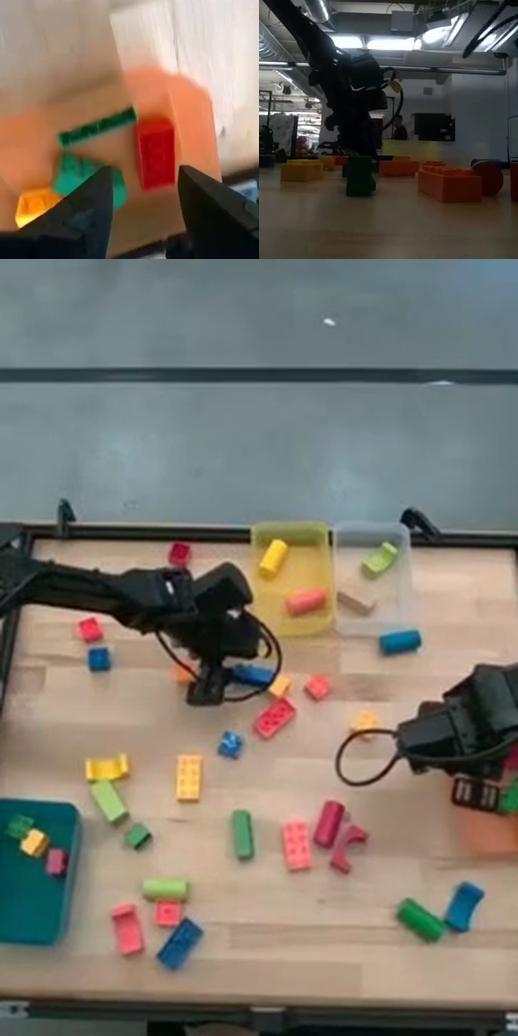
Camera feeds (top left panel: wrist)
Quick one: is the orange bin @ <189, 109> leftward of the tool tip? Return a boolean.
False
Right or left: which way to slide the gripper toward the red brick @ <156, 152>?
right
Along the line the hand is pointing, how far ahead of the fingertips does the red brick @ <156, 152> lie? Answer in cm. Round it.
11
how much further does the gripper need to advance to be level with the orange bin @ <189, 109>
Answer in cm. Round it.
13
